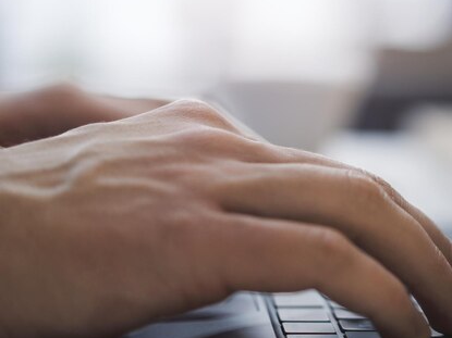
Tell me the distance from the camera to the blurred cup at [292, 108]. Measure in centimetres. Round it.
66
